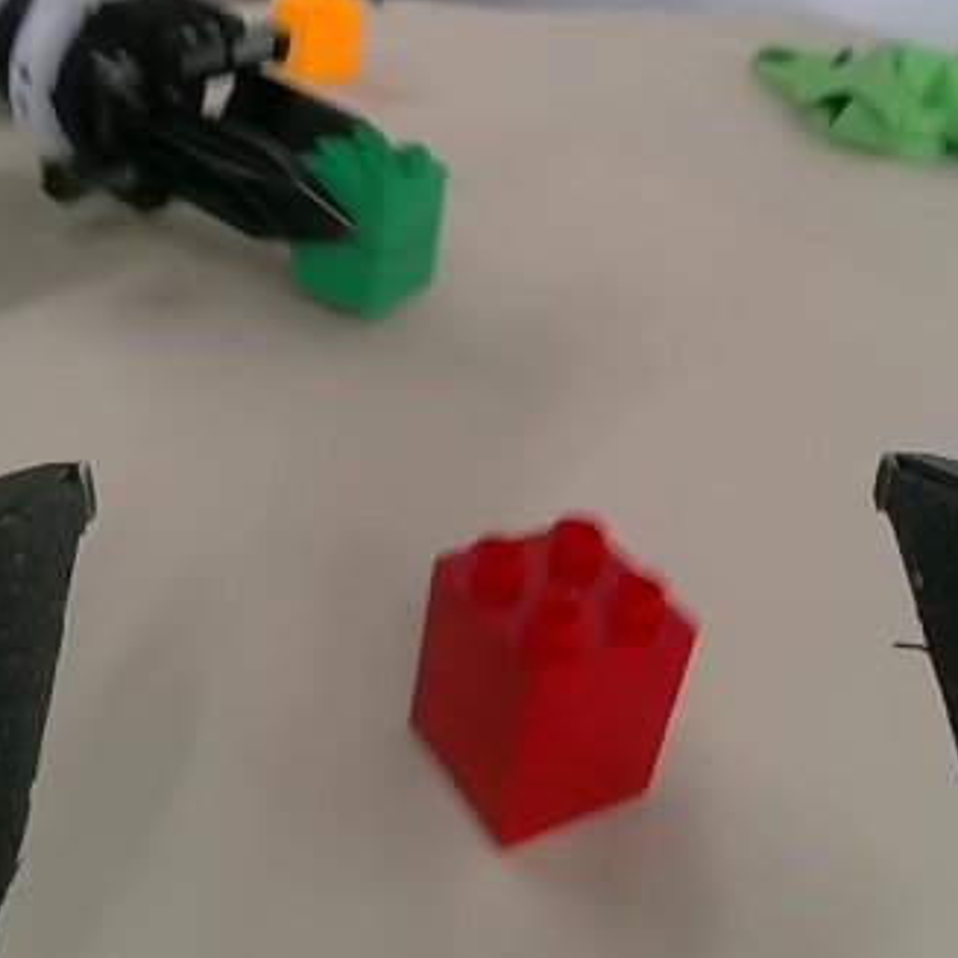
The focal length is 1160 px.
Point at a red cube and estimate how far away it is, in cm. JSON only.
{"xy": [555, 645], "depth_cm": 16.7}
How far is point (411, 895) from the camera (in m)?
0.175
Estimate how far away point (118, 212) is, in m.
0.394
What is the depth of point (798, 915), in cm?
17.7
